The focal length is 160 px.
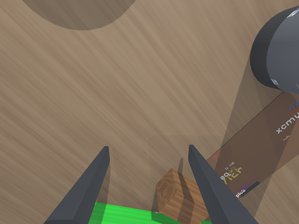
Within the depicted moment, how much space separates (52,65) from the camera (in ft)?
0.331

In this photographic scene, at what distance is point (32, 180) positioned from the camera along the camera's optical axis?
0.131 metres

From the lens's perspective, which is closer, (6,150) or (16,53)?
(16,53)

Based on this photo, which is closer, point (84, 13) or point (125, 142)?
point (84, 13)

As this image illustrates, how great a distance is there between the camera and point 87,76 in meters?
0.104

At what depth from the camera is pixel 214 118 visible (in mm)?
116

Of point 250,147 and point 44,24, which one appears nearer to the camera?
point 44,24

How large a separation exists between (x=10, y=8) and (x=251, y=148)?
0.185 meters

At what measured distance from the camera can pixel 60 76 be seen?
0.103m

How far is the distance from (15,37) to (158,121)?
0.103 meters

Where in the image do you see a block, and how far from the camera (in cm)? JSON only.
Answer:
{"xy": [180, 199], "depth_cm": 10.8}

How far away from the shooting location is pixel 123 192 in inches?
5.42

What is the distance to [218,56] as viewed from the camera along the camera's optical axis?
0.101 metres

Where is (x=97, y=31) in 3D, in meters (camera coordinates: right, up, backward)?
(-0.032, 0.048, -0.095)

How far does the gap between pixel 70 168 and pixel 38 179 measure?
1.13 inches

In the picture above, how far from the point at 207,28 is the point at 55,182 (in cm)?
16.2

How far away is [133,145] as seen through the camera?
12.2 centimetres

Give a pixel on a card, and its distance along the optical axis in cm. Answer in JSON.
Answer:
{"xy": [259, 146], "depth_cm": 12.4}

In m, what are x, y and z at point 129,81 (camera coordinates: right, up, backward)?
(-0.013, 0.020, -0.105)
